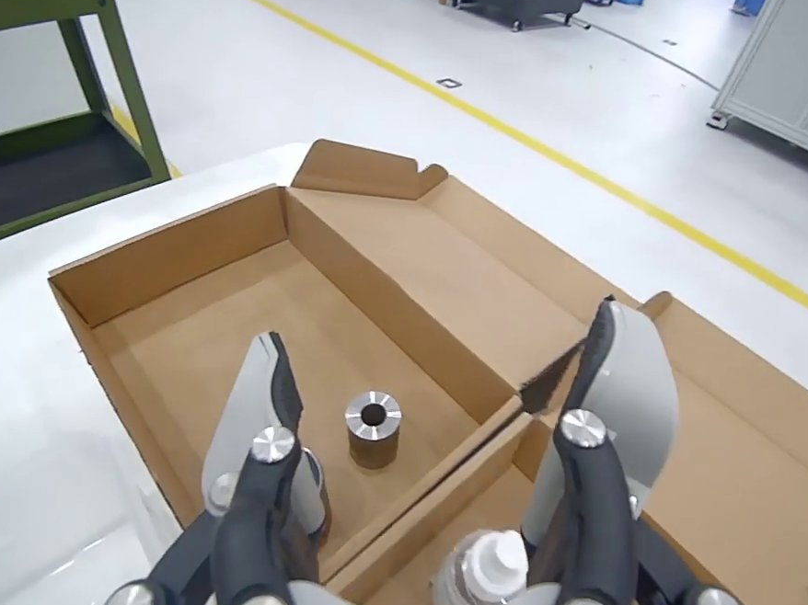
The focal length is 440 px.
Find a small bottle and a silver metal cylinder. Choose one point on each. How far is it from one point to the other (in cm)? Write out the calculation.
Small bottle: pixel (485, 570), depth ≈ 19.5 cm
Silver metal cylinder: pixel (371, 416), depth ≈ 31.8 cm
Difference in the image plane ≈ 8.4 cm
Depth difference = 31.8 - 19.5 = 12.3 cm
Straight-line distance = √(difference in the image plane² + depth difference²) = √(8.4² + 12.3²) = 14.9 cm
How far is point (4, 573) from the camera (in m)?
0.263
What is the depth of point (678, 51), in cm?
367.0
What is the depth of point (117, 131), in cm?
89.7
